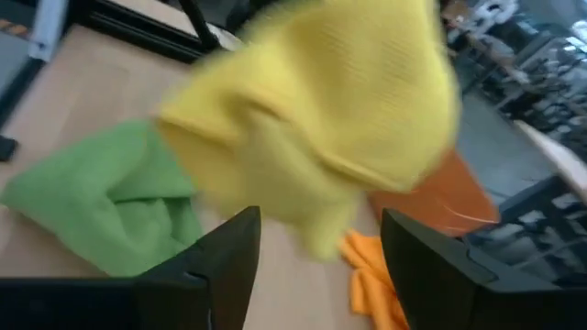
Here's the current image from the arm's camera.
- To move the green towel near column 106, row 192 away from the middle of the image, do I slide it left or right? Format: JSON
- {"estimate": "left"}
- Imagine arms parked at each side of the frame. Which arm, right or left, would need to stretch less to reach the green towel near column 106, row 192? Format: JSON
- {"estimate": "left"}
